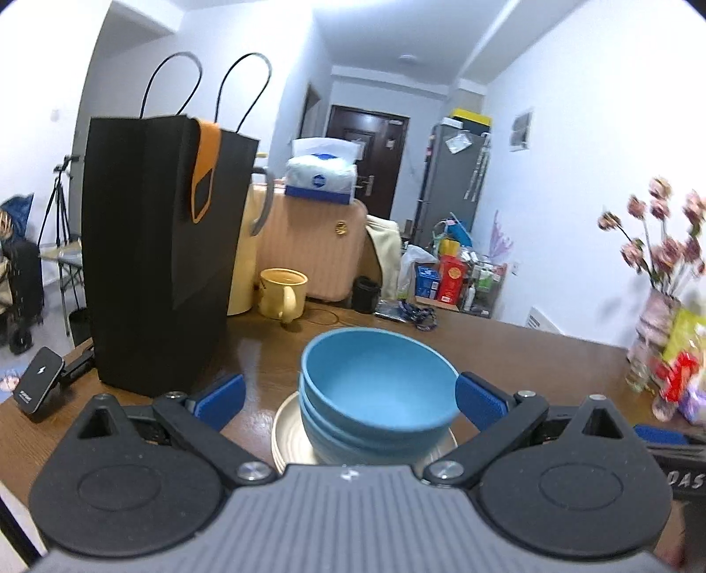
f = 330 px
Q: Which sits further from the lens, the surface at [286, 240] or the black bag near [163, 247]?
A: The surface at [286, 240]
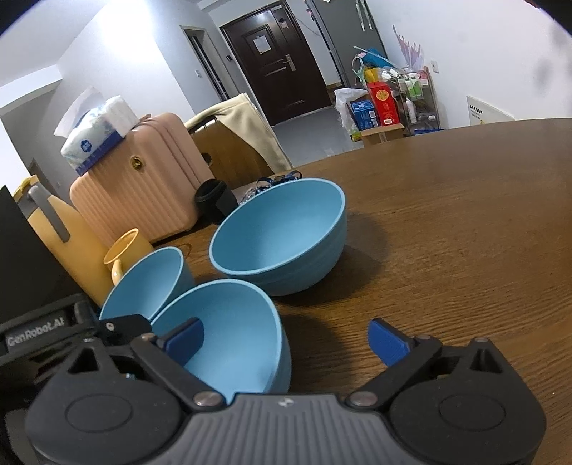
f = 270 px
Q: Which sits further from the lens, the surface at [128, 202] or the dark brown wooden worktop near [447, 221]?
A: The surface at [128, 202]
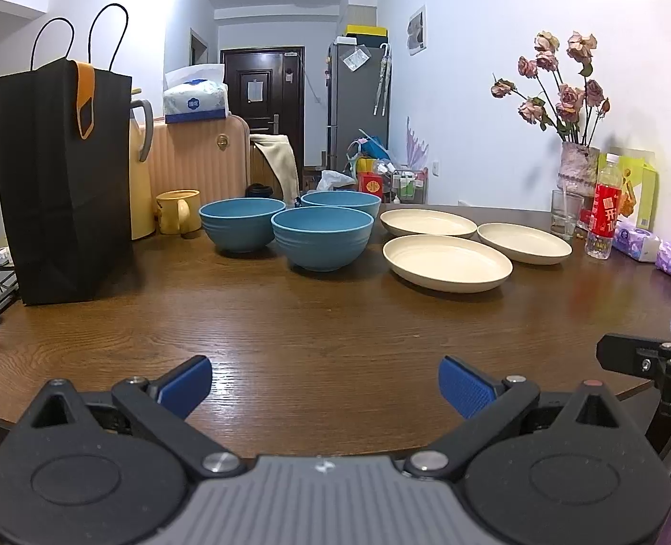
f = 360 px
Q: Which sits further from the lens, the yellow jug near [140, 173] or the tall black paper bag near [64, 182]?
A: The yellow jug
